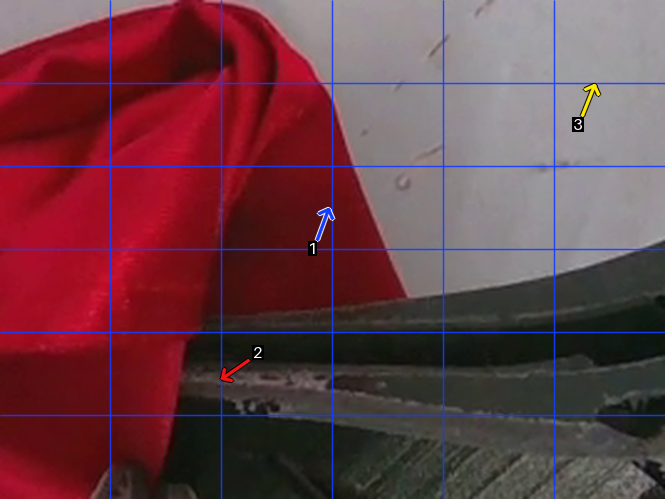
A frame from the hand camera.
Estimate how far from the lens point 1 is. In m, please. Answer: about 0.167 m
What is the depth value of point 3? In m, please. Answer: about 0.215 m
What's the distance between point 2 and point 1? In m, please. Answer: about 0.040 m
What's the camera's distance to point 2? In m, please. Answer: about 0.137 m
